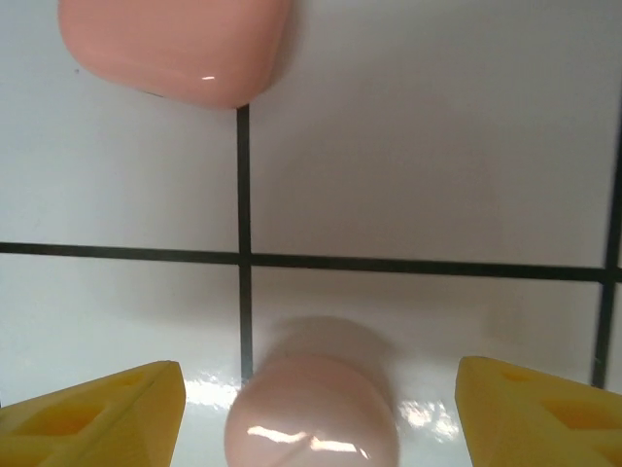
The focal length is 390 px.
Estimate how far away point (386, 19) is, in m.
0.101
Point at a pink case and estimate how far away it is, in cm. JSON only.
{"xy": [204, 53], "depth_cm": 9.1}
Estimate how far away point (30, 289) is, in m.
0.134
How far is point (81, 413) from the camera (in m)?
0.071
